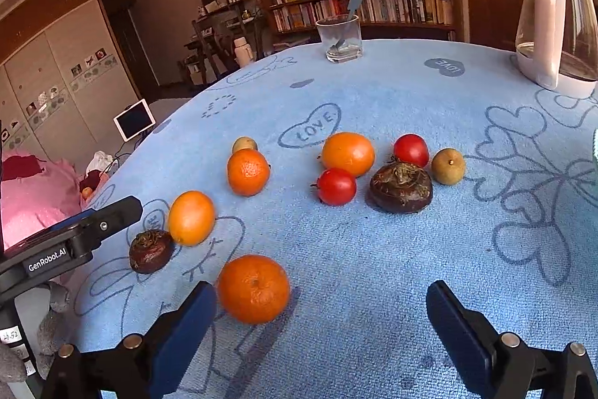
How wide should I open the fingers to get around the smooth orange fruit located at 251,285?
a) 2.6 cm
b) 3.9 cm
b
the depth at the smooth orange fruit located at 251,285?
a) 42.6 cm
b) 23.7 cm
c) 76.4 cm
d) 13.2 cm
d
